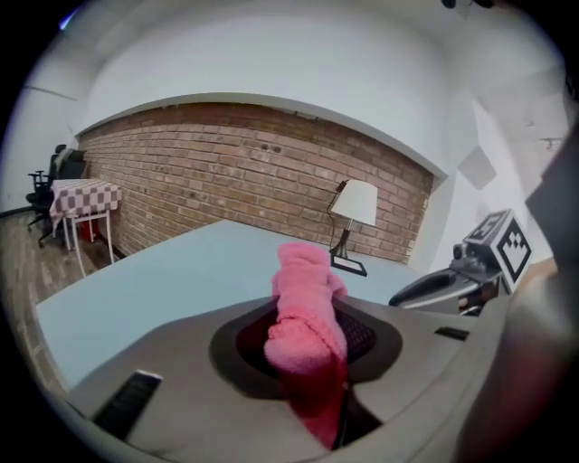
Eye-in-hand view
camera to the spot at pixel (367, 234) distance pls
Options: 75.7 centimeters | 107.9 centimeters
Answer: 75.7 centimeters
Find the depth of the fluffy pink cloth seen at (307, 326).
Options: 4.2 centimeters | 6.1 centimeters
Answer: 6.1 centimeters
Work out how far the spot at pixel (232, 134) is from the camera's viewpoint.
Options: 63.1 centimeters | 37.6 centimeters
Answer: 63.1 centimeters
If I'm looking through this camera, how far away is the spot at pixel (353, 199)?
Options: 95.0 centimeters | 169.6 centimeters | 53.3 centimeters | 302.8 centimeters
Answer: 53.3 centimeters
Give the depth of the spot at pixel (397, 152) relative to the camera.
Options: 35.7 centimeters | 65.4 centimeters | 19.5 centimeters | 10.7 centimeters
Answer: 65.4 centimeters
